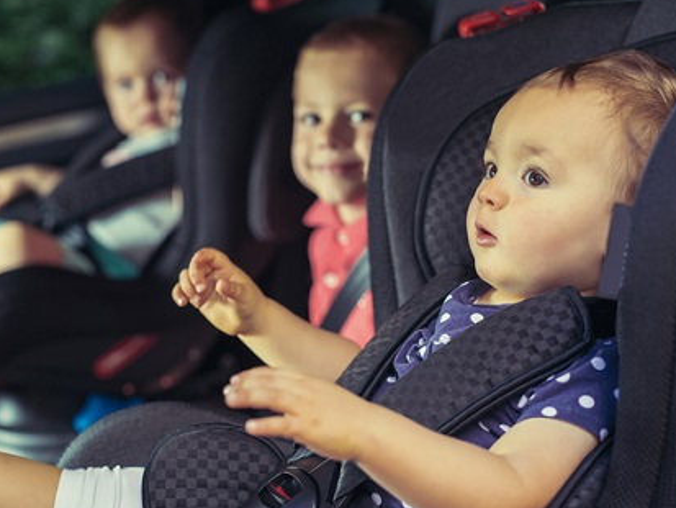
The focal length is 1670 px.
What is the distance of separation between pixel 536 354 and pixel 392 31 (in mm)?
1187

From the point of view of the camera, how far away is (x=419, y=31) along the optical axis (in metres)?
2.80

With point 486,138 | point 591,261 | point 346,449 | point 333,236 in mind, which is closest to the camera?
point 346,449

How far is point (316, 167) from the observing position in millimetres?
2645

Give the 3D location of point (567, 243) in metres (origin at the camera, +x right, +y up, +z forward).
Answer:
(0.23, 0.01, 1.66)

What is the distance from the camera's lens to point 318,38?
2.70 metres

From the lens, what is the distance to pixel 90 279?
2862mm

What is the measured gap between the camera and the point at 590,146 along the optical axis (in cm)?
165

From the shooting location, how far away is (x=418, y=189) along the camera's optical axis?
2013 millimetres

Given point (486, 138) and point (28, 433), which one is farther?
point (28, 433)

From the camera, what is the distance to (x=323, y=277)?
2613 millimetres

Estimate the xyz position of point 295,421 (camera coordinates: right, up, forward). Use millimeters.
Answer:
(-35, -139, 1379)

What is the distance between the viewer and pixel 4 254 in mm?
2974

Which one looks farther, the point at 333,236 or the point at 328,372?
the point at 333,236

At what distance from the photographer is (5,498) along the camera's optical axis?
5.60ft

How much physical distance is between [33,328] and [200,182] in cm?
38

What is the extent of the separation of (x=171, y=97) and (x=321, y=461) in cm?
176

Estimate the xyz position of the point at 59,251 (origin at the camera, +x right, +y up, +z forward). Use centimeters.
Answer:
(-51, 0, 303)

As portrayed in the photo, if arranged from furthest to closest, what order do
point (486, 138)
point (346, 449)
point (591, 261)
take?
point (486, 138)
point (591, 261)
point (346, 449)

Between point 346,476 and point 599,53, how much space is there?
67 cm

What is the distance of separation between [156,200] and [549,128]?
1.59 m

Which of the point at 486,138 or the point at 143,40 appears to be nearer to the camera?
the point at 486,138

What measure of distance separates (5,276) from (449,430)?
1.38 meters
